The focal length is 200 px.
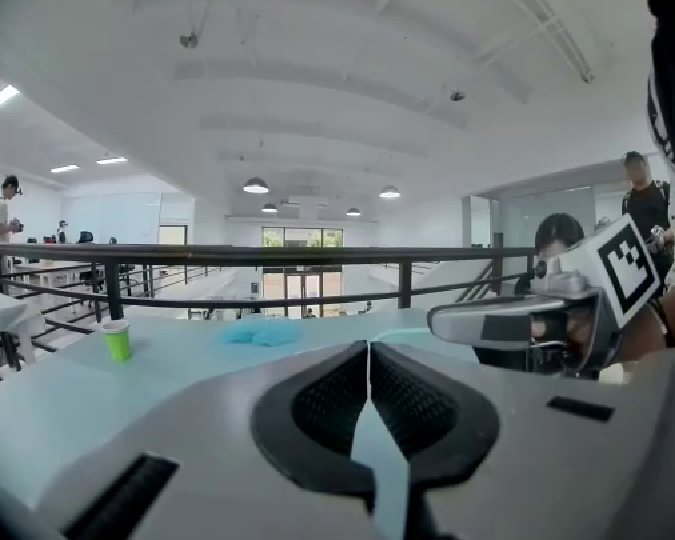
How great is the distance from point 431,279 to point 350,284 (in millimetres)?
6222

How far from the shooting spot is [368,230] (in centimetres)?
740.5

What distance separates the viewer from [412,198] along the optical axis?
610.4cm

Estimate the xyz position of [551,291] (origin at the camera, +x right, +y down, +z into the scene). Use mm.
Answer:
(195, 27, 127)

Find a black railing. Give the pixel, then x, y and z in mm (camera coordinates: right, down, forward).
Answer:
(275, 255), at (-246, -55, 797)

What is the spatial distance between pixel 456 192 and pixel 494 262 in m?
2.089

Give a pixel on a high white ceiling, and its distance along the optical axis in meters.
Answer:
(340, 64), 2.279 meters

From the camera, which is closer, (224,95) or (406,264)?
(406,264)

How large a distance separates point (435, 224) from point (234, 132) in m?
5.888

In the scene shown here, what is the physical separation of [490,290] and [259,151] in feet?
22.296

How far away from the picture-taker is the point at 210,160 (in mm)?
4659

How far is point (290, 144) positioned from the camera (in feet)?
15.559

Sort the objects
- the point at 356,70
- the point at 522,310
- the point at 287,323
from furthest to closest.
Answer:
the point at 356,70 > the point at 287,323 > the point at 522,310

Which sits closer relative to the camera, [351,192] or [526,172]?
[526,172]

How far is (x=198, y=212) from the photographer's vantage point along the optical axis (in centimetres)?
496.2

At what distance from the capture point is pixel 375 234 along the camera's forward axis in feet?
24.416

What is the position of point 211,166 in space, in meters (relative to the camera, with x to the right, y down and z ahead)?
(-3.568, -2.741, 4.806)

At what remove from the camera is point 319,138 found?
4.425 m

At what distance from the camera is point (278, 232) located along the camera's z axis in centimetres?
718.9
